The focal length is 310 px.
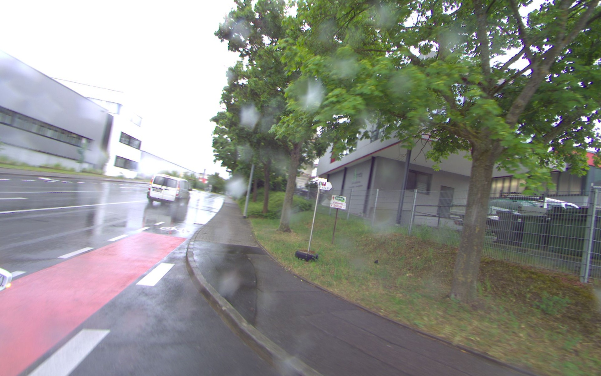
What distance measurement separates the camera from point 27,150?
3088 cm

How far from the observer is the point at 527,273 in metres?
5.89

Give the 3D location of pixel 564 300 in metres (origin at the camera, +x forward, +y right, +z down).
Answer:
(4.95, 4.22, 1.60)

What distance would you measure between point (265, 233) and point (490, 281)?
7493 millimetres

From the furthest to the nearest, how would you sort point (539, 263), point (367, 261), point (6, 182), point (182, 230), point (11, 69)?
point (11, 69) → point (6, 182) → point (182, 230) → point (367, 261) → point (539, 263)

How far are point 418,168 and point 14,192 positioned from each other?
19.6 meters

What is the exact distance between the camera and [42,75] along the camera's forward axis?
30938mm

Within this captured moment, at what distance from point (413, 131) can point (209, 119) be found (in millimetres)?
15592

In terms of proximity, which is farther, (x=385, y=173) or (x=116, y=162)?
(x=116, y=162)

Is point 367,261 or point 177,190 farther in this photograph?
point 177,190

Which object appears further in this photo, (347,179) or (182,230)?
(347,179)

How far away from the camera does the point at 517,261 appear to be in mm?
6475

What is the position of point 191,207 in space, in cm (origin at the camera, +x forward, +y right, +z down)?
(2184, -782, 75)

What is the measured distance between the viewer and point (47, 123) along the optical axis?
3270 cm

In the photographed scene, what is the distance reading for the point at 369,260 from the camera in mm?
8640

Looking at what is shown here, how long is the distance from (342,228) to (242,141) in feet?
17.5

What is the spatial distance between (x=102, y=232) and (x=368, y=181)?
14613 millimetres

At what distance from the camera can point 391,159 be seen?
18221 millimetres

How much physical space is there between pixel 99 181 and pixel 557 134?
34.7m

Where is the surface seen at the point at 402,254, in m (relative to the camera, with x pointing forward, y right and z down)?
(8.54, 2.78, 1.54)

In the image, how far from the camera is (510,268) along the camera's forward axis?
623 centimetres

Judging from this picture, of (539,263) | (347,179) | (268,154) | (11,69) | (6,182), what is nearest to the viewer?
(539,263)

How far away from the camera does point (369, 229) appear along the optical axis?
37.7ft
